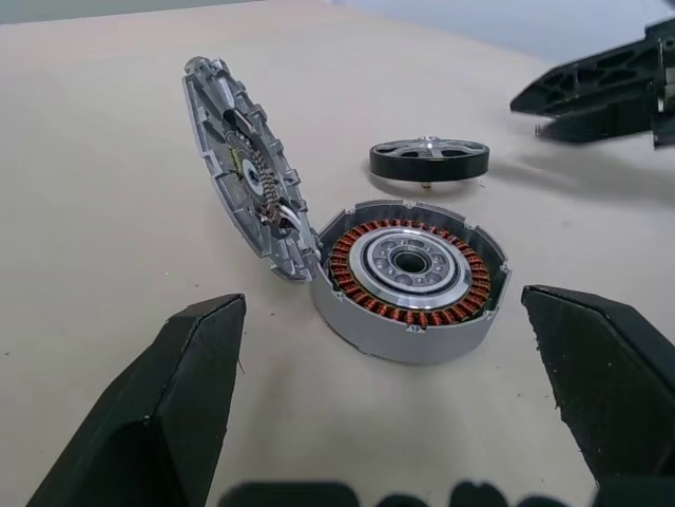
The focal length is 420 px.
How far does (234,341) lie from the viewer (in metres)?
0.10

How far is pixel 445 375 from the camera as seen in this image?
0.521 ft

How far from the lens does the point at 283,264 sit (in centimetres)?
12.7

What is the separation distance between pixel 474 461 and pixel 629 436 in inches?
2.91

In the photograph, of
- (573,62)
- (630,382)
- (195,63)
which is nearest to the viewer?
(630,382)

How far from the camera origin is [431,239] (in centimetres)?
18.1

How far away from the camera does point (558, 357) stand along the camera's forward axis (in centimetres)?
8.8

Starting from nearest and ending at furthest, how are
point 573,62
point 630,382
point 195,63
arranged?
1. point 630,382
2. point 195,63
3. point 573,62

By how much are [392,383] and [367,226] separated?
6.9cm

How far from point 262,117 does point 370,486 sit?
0.13 meters

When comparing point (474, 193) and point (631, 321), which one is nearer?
point (631, 321)

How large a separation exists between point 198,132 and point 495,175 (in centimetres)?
22.1

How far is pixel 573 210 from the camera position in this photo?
255 millimetres

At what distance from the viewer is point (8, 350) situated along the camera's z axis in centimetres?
15.0

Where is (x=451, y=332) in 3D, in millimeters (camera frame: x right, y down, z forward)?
(39, 27, 145)

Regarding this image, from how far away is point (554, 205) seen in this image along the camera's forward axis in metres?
0.26

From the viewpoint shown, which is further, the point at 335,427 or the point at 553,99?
the point at 553,99

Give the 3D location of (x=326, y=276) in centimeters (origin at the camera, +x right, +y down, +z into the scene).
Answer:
(-0.5, 0.8, 16.5)

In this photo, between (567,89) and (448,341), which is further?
(567,89)

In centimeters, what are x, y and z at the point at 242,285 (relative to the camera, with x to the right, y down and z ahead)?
(-4.3, 1.3, 18.7)

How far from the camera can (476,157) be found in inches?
9.55

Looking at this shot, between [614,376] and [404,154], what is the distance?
0.20m

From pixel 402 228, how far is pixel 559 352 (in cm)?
10.6
